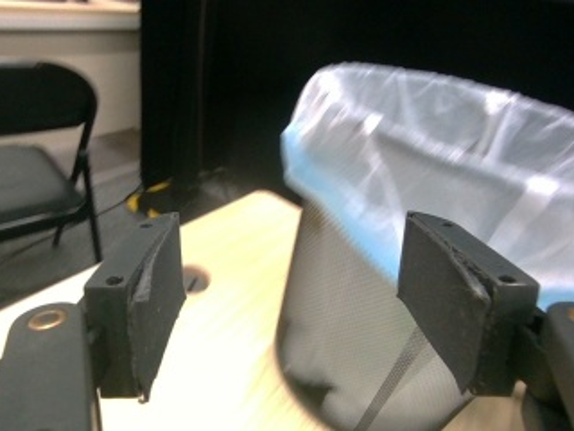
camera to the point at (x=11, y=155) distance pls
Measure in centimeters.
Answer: 98.5 cm
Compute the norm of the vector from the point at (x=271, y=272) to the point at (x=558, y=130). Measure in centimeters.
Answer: 32.9 cm
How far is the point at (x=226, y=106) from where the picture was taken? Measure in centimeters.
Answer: 155.8 cm
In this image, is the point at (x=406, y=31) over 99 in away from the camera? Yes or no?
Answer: no
